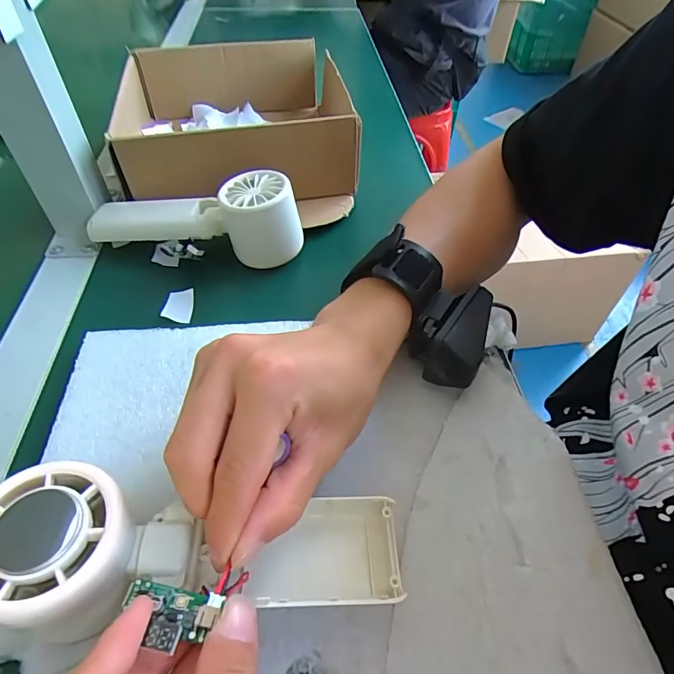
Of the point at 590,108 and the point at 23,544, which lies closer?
the point at 23,544

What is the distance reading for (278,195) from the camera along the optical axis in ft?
1.026

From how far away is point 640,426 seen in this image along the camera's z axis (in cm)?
23.0

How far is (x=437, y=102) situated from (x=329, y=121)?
1020 millimetres

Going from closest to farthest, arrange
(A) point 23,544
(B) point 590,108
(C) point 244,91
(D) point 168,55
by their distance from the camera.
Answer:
(A) point 23,544 → (B) point 590,108 → (D) point 168,55 → (C) point 244,91

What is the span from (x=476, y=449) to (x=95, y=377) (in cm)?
22.8

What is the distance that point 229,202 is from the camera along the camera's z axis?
31.8cm

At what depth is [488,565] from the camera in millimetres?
205

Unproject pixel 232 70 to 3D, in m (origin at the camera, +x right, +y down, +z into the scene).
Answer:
(-0.120, -0.308, 0.510)

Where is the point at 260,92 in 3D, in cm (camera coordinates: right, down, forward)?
(-9.5, -30.4, 55.0)

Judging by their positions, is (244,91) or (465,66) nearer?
(244,91)

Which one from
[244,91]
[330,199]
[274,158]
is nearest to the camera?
[274,158]

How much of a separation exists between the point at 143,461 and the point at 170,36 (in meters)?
1.128

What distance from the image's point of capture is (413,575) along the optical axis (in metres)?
0.201

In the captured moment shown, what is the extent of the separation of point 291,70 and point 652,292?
18.38 inches

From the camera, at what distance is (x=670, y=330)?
0.216m

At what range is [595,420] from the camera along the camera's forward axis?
329 mm

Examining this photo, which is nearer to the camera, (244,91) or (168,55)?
(168,55)

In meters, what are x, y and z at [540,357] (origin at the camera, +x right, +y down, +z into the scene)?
(0.576, 0.059, 1.254)

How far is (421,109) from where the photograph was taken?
119.8 centimetres

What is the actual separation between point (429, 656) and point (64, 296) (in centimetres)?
32.9

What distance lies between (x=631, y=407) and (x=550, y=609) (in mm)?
113

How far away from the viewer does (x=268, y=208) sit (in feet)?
1.010
